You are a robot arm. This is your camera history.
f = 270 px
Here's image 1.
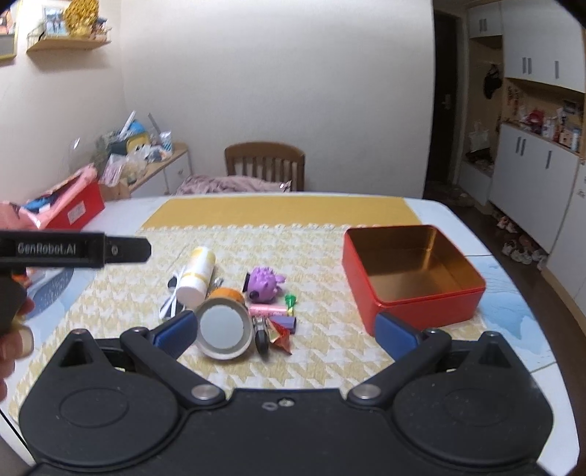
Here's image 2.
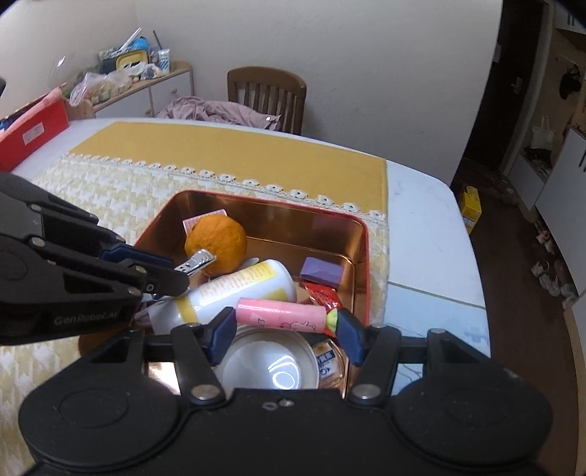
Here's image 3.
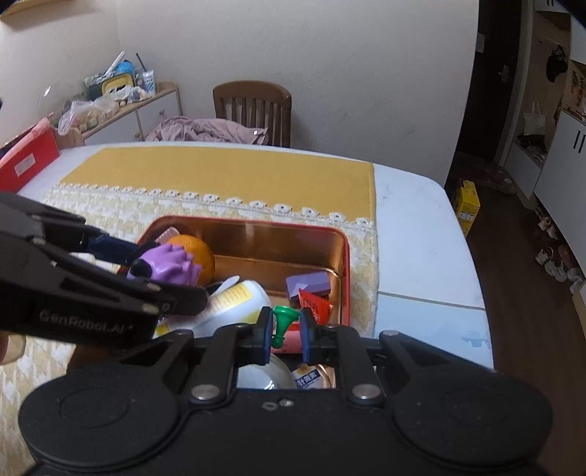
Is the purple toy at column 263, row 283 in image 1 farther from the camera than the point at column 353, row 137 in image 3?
no

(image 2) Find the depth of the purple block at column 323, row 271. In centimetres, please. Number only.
24.4

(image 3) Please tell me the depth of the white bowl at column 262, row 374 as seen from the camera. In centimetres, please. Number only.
15.9

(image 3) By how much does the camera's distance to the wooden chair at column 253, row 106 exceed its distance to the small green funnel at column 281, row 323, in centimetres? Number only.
90.3

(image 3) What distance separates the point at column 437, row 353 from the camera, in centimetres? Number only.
7.2

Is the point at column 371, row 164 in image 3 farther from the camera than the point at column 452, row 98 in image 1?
no

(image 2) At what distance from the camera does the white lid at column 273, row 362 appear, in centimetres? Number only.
16.8

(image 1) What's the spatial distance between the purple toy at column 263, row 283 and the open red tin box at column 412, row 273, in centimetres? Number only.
25.6

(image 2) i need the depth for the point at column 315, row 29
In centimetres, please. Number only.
80.3

